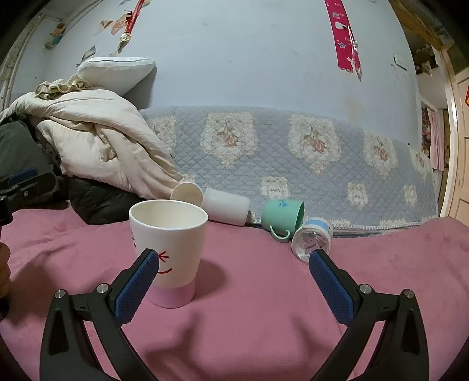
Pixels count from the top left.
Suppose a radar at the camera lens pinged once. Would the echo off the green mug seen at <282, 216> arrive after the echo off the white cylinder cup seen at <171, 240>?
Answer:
yes
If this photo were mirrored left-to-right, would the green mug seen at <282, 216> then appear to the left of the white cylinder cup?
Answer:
yes
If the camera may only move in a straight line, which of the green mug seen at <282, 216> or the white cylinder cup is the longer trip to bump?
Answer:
the green mug
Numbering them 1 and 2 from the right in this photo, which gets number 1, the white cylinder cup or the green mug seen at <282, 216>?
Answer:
the green mug
